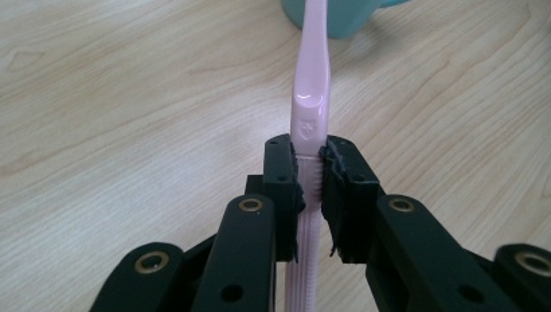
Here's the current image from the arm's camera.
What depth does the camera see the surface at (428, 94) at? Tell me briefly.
The surface at (428, 94) appears at a camera distance of 0.23 meters.

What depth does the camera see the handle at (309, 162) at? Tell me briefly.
The handle at (309, 162) appears at a camera distance of 0.10 meters.

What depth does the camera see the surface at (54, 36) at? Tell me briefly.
The surface at (54, 36) appears at a camera distance of 0.18 meters.

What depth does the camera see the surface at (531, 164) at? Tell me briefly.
The surface at (531, 164) appears at a camera distance of 0.23 meters.

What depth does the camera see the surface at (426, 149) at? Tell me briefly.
The surface at (426, 149) appears at a camera distance of 0.21 meters.

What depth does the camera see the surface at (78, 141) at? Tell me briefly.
The surface at (78, 141) appears at a camera distance of 0.17 meters.

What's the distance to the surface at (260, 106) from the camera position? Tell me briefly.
Seen from the camera, the surface at (260, 106) lies at a depth of 0.20 meters.

